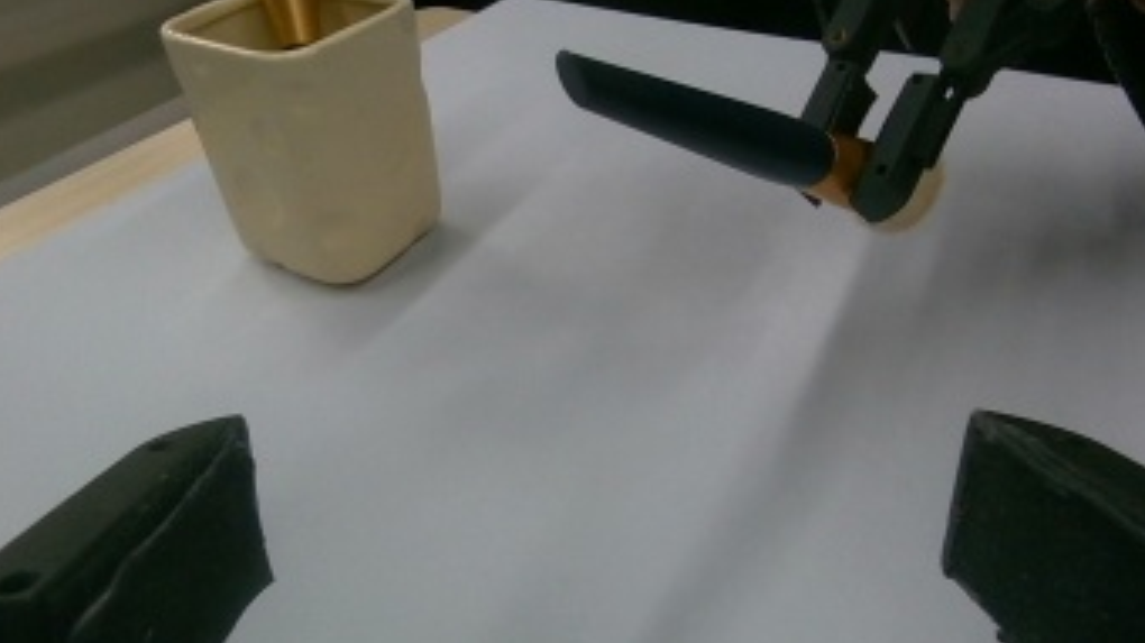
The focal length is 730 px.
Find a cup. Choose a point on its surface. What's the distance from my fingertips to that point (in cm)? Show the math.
Where the fingertips would meet: at (597, 436), depth ≈ 11.2 cm
Cup: at (308, 112), depth ≈ 27.5 cm
Forward = object depth − fingertip depth = 27.5 − 11.2 = 16.3 cm
Right of the fingertips ≈ -9.4 cm
Down from the fingertips ≈ -11.3 cm
Distance = √(forward² + right² + down²) = √(16.3² + (-9.4)² + (-11.3)²) = 21.9 cm
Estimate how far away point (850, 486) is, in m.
0.25
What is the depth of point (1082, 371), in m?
0.28
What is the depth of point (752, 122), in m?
0.18
